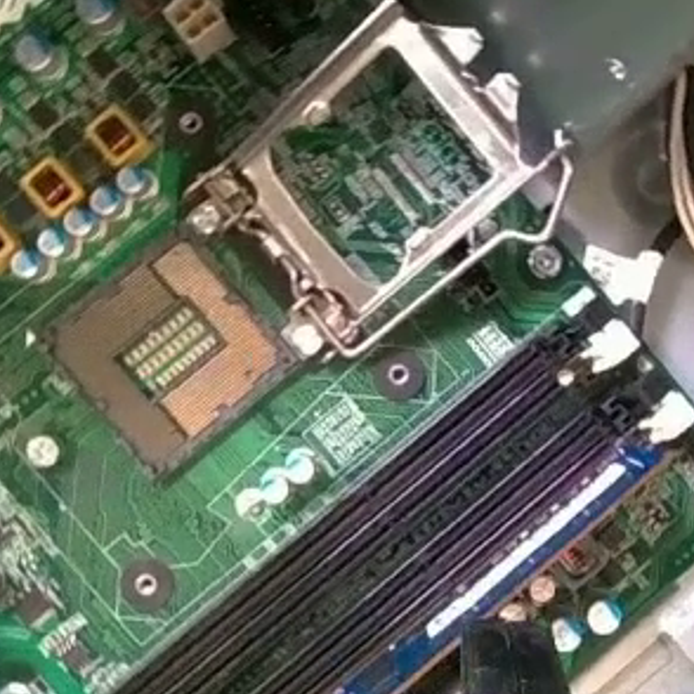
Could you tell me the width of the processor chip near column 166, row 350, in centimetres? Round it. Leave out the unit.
4
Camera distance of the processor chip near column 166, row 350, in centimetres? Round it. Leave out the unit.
21
